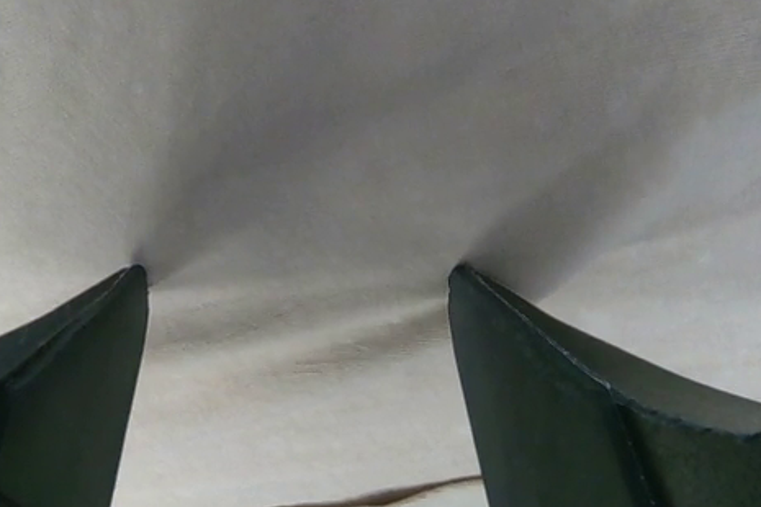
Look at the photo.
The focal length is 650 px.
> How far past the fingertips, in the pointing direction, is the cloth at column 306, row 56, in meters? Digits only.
0.010
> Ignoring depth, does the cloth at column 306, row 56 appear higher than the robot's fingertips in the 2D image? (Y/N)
Y
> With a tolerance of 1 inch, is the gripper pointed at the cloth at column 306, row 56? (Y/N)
N
